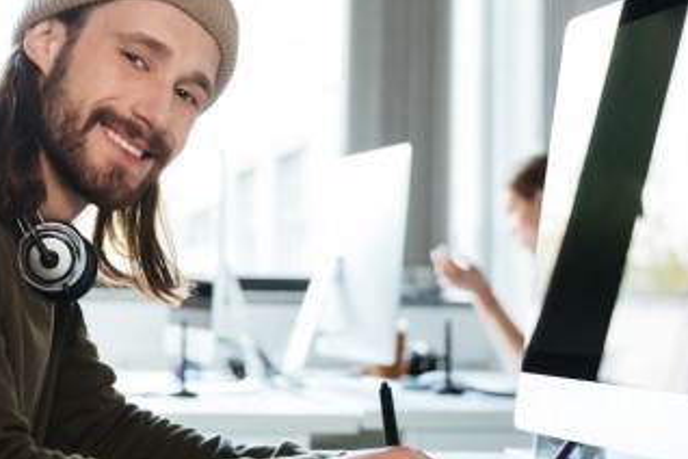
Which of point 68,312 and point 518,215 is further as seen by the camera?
point 518,215

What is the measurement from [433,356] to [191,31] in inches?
97.5

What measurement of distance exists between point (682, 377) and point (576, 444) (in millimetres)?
430

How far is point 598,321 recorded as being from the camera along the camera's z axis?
5.34ft

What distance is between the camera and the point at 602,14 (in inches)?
69.5

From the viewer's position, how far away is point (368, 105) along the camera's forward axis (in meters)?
4.36

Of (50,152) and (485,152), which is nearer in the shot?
(50,152)

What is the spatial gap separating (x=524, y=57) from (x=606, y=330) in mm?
2924

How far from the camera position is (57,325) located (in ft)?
5.69

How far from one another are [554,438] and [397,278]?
138 centimetres

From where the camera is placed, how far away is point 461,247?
441cm

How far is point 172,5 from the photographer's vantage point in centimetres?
164

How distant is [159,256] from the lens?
2016mm

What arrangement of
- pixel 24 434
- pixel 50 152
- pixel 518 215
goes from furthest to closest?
pixel 518 215, pixel 50 152, pixel 24 434

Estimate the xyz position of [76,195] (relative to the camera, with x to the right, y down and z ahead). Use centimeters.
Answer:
(-29, -4, 165)

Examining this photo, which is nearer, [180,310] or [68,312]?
[68,312]

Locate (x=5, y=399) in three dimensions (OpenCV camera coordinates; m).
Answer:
(-0.27, 0.14, 1.22)

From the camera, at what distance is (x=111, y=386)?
1.83 m

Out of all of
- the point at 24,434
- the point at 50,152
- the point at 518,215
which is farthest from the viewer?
the point at 518,215

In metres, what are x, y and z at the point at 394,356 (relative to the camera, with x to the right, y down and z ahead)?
(0.12, 0.29, 3.53)

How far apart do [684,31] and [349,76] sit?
9.36 ft

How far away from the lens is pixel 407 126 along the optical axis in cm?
437

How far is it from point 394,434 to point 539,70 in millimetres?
2808
